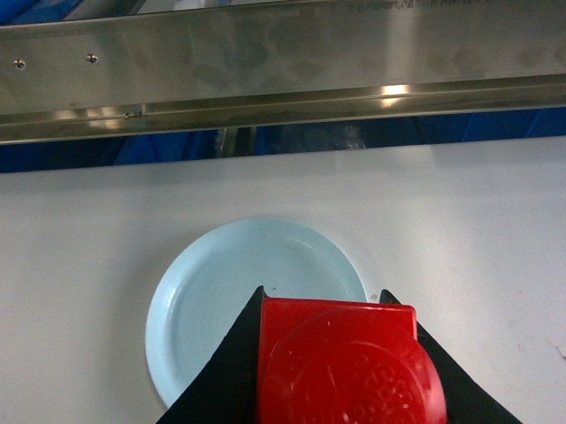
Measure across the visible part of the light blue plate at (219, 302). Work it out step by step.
True size ~ 18.0 cm
Edges: (145, 342), (332, 242)
Apparent size = sqrt((332 - 145)**2 + (342 - 242)**2) = 212 px
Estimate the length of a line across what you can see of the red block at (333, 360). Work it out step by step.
True size ~ 3.2 cm
Edges: (258, 360), (431, 360)
Apparent size = 431 - 258 = 173 px
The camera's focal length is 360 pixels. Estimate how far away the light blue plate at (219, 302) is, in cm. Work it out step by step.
Depth = focal length * true size / apparent size = 360 * 18.0 / 212 = 30.6 cm
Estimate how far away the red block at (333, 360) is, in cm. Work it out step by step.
Depth = focal length * true size / apparent size = 360 * 3.2 / 173 = 6.7 cm
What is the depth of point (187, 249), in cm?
33.1
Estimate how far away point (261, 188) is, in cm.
38.7
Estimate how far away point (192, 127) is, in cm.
32.1
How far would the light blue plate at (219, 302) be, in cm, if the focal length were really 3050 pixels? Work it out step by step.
Depth = focal length * true size / apparent size = 3050 * 18.0 / 212 = 259.0 cm
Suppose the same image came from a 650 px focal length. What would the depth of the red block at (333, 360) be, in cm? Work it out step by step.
Depth = focal length * true size / apparent size = 650 * 3.2 / 173 = 12.0 cm
